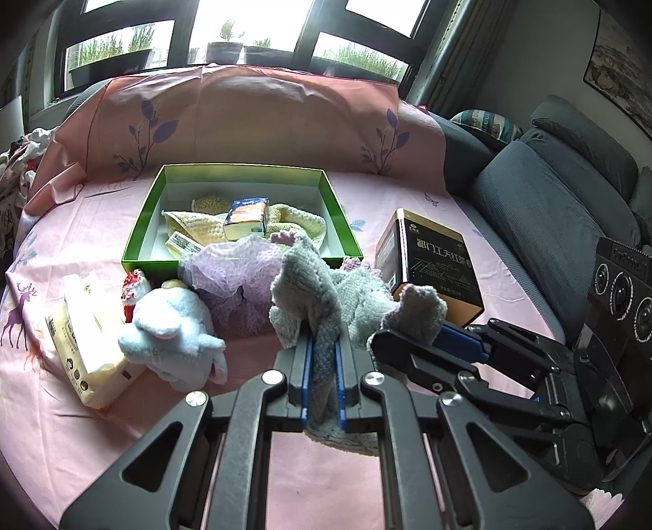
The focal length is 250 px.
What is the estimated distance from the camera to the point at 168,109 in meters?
0.36

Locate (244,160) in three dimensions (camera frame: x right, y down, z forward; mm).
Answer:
(-184, -237, 502)

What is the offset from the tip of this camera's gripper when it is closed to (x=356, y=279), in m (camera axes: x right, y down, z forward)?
(0.017, -0.028, 0.014)

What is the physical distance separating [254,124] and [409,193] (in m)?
0.42

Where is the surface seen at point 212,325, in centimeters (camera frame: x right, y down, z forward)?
(-11.2, 5.7, 22.1)

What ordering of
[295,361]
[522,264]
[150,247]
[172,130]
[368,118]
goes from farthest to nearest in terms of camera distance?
[522,264] > [368,118] > [172,130] > [150,247] > [295,361]

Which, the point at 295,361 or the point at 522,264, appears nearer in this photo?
the point at 295,361

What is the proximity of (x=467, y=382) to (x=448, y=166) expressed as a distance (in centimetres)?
82.8

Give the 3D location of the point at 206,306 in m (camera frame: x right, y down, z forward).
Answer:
(-0.119, 0.039, 0.225)

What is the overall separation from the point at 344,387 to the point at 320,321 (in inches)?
1.42

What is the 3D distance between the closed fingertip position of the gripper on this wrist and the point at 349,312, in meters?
0.02

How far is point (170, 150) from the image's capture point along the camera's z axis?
41.7 centimetres

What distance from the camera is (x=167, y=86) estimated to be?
34.5cm

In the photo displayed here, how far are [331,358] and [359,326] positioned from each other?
3.1cm

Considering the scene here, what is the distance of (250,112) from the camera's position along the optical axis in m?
0.45

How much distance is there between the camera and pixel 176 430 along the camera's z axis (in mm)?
51

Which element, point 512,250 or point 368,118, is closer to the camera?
point 368,118

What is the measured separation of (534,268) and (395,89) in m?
0.68

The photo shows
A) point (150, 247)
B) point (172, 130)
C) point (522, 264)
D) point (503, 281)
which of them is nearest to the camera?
point (150, 247)

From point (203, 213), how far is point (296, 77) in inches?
16.76

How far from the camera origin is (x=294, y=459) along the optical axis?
0.18m

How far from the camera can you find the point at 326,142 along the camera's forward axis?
549 millimetres

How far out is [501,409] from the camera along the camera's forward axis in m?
0.06

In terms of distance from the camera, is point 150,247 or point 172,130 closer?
point 150,247

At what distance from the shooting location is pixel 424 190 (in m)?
0.67

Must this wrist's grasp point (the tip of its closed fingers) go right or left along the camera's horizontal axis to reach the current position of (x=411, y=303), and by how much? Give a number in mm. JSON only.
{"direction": "right", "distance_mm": 37}

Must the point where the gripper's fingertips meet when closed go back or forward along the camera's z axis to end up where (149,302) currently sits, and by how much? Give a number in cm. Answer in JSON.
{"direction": "forward", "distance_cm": 3.4}
